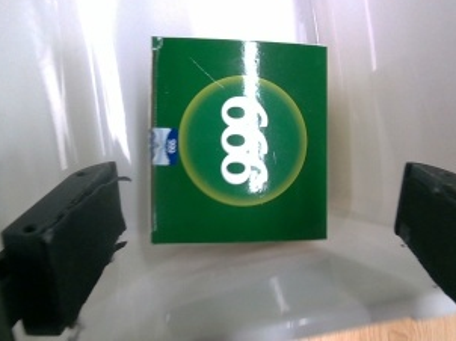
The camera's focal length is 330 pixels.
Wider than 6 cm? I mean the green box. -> yes
